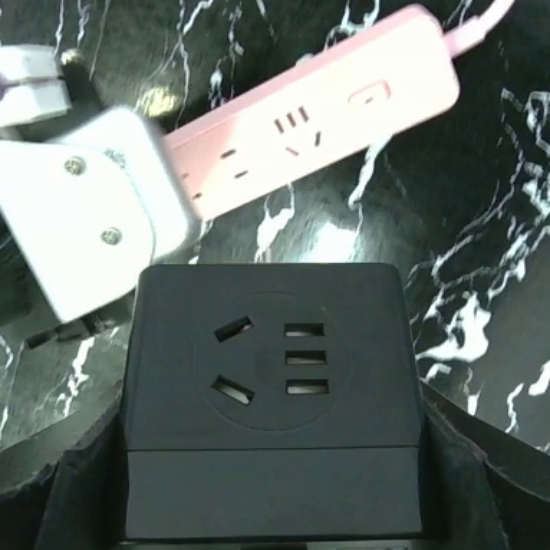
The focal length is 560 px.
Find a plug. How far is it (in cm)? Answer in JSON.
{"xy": [389, 78], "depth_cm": 25.6}
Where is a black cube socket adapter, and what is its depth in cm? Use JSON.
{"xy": [270, 411], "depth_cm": 10.4}
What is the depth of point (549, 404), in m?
0.323
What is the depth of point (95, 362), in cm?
37.5
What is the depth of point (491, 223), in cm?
29.6
